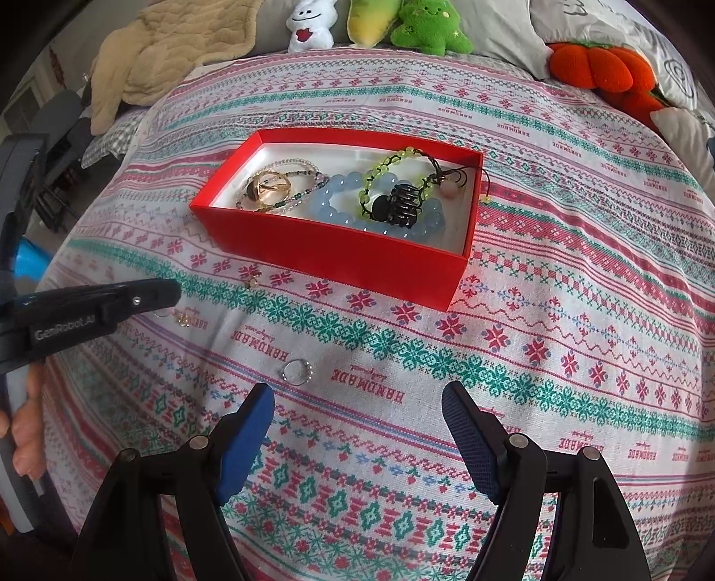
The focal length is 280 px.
Could you tell me how far apart the surface at [372, 271] and the surface at [421, 96] really are (millimetres)?
Answer:
265
distance from camera to the surface at [484, 378] (millimetres)?
Answer:
140
In terms of depth, which comes first from the camera: the surface at [227, 259] or the surface at [359, 391]?
Answer:
surface at [359, 391]
Can you tell how far the surface at [372, 271] is from the camera (millimetres)?
Answer:
151
